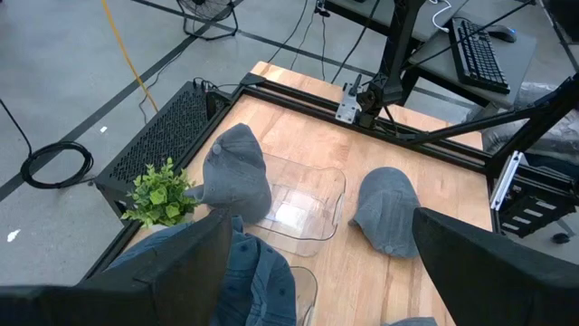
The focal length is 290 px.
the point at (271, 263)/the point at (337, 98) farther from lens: The point at (337, 98)
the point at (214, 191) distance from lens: 17.5 inches
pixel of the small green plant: (163, 192)
